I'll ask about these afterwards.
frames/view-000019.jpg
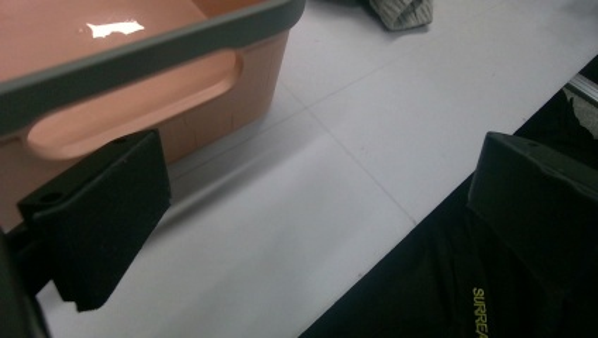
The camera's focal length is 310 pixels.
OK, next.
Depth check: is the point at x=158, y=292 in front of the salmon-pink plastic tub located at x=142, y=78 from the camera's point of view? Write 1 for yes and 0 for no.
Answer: 0
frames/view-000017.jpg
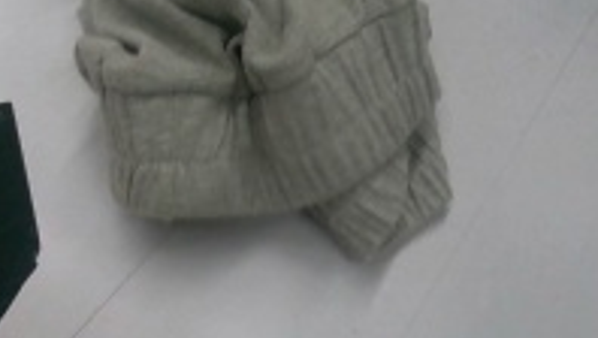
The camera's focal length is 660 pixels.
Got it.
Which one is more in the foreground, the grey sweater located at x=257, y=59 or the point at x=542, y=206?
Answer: The grey sweater located at x=257, y=59
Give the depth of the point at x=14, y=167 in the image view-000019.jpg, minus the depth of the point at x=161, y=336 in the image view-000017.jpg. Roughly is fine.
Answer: -0.11 meters
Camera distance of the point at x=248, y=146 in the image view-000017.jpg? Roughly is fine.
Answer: 0.23 meters
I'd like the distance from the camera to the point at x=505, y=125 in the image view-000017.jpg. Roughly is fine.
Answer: 0.30 meters
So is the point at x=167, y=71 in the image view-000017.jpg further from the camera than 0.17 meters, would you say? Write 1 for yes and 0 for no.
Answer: 1
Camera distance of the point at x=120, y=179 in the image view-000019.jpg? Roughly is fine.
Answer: 0.07 meters
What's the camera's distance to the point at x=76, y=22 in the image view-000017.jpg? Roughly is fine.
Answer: 0.29 meters
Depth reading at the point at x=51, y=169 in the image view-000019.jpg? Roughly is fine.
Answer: 0.11 meters
